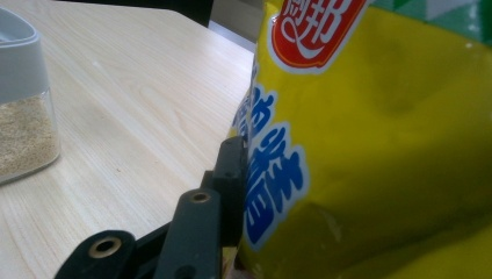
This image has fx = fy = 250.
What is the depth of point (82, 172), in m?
0.215
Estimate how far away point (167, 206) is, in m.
0.213
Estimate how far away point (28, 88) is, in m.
0.161
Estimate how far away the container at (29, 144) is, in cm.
18.4
